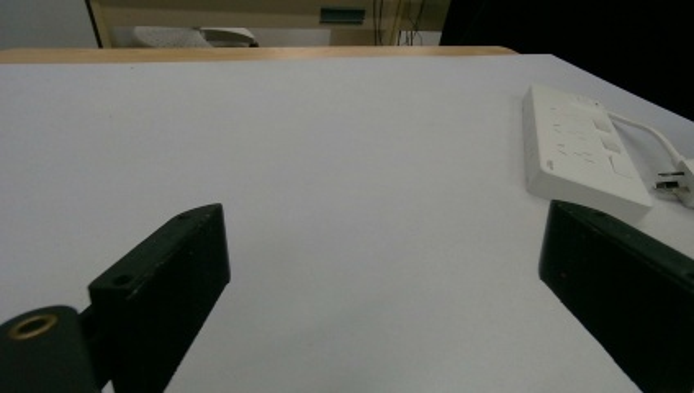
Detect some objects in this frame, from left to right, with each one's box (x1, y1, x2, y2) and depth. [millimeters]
1. white power strip: [522, 84, 651, 224]; 311 mm
2. white power plug: [656, 159, 694, 208]; 328 mm

